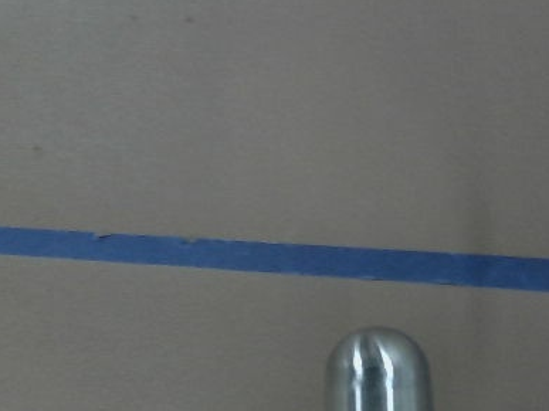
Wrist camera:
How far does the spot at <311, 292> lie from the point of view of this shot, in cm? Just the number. 20.7
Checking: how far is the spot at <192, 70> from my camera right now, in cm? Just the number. 23.4
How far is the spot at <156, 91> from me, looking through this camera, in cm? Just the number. 23.7
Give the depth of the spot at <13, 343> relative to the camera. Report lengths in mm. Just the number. 236
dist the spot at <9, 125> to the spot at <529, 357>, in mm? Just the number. 197
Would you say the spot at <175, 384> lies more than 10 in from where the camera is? No.
